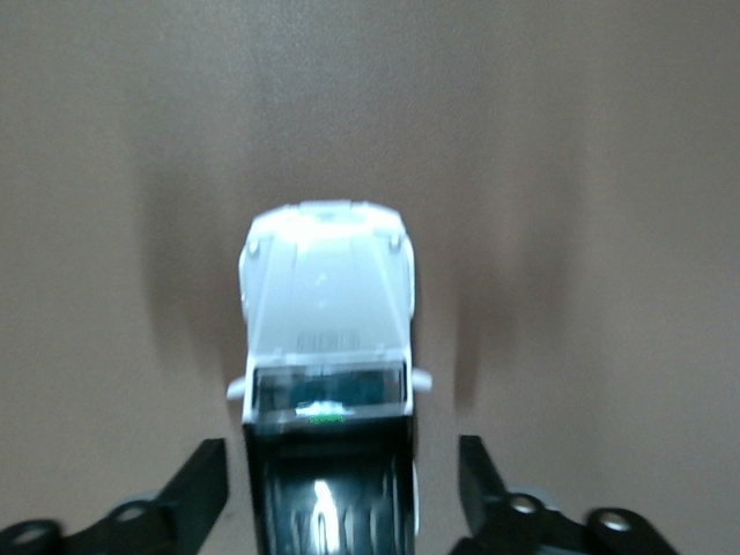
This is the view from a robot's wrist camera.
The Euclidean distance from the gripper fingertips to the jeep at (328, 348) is 5.6 centimetres.
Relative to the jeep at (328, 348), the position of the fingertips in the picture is lower.
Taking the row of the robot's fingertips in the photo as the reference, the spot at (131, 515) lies below it.
